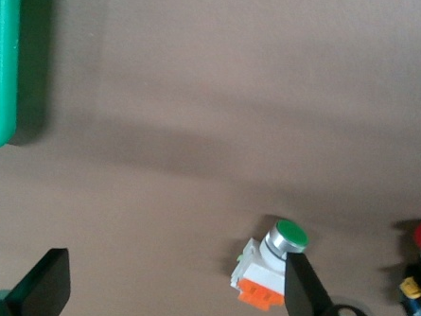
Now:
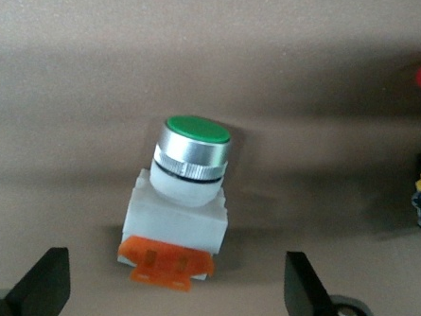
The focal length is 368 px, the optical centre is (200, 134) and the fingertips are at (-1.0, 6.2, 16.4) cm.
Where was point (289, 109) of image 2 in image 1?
[345, 228]
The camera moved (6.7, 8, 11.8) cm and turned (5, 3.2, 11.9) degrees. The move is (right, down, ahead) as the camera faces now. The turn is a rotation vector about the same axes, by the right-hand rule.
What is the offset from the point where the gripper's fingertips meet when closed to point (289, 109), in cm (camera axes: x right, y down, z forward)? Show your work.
In image 1: (345, 228)
Lens distortion: small
Without the rotation = (345, 228) rotated by (-5, -3.2, -11.9) degrees = (344, 230)
Shift in y = 230 − 109 = 121 px
Pixels from centre = 230 − 134 = 96 px
Depth = (focal length × move down − pixels from centre × move ahead) / shift = (368 × 8 − 96 × 11.8) / 121 = (2944 − 1132.8) / 121 = 1811.2 / 121 = 15.0 cm
Right of the camera = (x − centre x) × depth / focal length = (289 − 200) × 15.0 / 368 = 3.6 cm
Down from the camera = (y − centre y) × depth / focal length = (109 − 134) × 15.0 / 368 = -1.0 cm
From the fingertips = (right, down, depth) − fingertips = (3.6, -1.0, 15.0) − (-1.0, 6.2, 16.4) = (4.6, -7.2, -1.4) cm
Is that point where the fingertips would close? no
